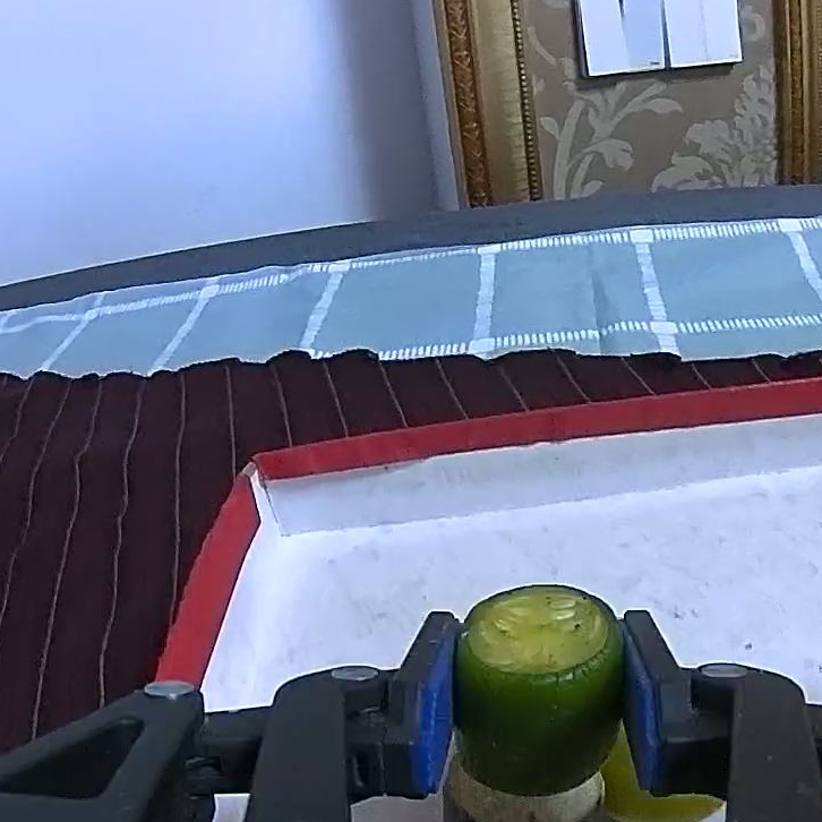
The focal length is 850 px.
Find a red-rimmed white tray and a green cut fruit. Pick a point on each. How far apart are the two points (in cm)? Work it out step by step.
Red-rimmed white tray: pixel (775, 522), depth ≈ 27.4 cm
Green cut fruit: pixel (536, 675), depth ≈ 13.0 cm
Difference across the image ≈ 7.9 cm
Depth difference = 27.4 - 13.0 = 14.4 cm
Total distance = √(difference across the image² + depth difference²) = √(7.9² + 14.4²) = 16.4 cm
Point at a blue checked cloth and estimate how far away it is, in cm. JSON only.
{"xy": [775, 287], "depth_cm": 44.0}
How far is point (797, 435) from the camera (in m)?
0.290
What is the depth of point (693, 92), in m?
0.806
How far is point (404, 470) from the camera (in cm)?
28.1
